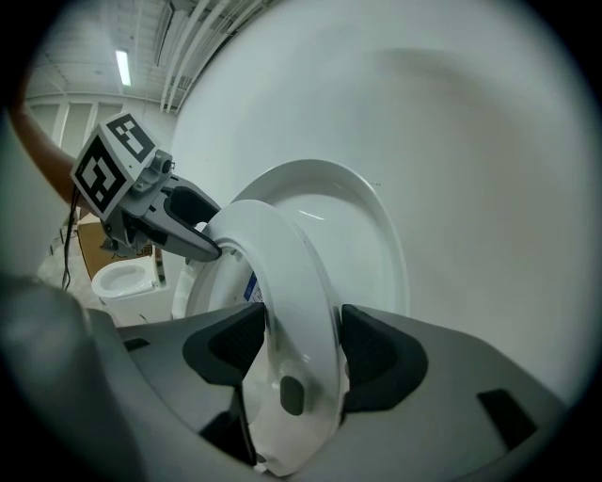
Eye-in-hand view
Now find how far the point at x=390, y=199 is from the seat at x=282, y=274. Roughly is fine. 18 cm.
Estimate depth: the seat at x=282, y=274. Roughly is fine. 10 cm.
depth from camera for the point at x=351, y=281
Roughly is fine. 16 cm.
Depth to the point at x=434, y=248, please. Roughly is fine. 15 cm.
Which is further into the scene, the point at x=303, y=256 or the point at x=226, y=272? The point at x=226, y=272.
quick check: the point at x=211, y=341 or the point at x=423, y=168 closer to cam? The point at x=211, y=341.
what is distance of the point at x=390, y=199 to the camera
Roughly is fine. 18 cm.
